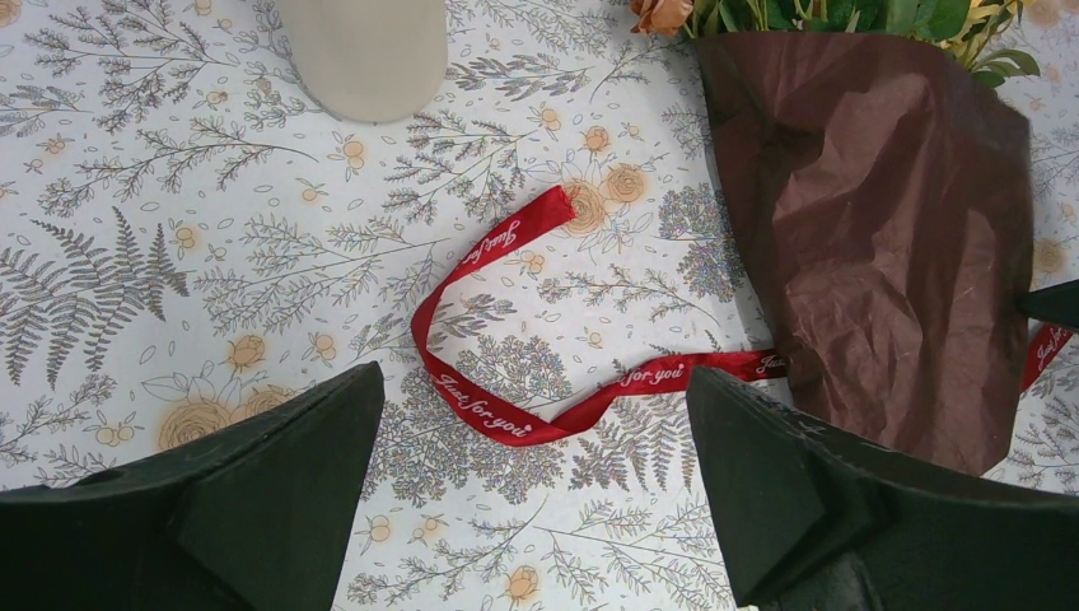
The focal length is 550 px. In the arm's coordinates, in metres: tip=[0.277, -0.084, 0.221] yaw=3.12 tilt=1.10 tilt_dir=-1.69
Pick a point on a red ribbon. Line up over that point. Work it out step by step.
Red ribbon: at (485, 410)
Where the gripper would land: (480, 409)
Offset right in the image ≈ 0.003 m
Offset up in the image ≈ -0.001 m
Image right, in the arm's axes = (cos(yaw), sin(yaw)) = (cos(3.12), sin(3.12)) = (-1.000, 0.022)
Image up, in the arm's axes = (-sin(yaw), cos(yaw)) = (-0.022, -1.000)
Move = offset right · image right + offset up · image up = 0.003 · (-1.000, 0.022) + (-0.001) · (-0.022, -1.000) = (-0.003, 0.001) m
Target = tip + move = (0.277, -0.084) + (-0.003, 0.001) = (0.274, -0.083) m
Distance to move = √((-0.003)² + 0.001²) = 0.003 m
Lined up to begin with (within 0.02 m)? 0.003 < 0.02, so yes
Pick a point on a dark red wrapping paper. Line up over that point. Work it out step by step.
Dark red wrapping paper: at (874, 149)
Where the gripper would land: (480, 409)
Offset right in the image ≈ 0.237 m
Offset up in the image ≈ 0.159 m
Image right, in the arm's axes = (cos(yaw), sin(yaw)) = (cos(3.12), sin(3.12)) = (-1.000, 0.022)
Image up, in the arm's axes = (-sin(yaw), cos(yaw)) = (-0.022, -1.000)
Move = offset right · image right + offset up · image up = 0.237 · (-1.000, 0.022) + 0.159 · (-0.022, -1.000) = (-0.240, -0.154) m
Target = tip + move = (0.277, -0.084) + (-0.240, -0.154) = (0.037, -0.238) m
Distance to move = √((-0.240)² + (-0.154)²) = 0.285 m
Lined up to begin with (within 0.02 m)? 0.285 ≥ 0.02, so no
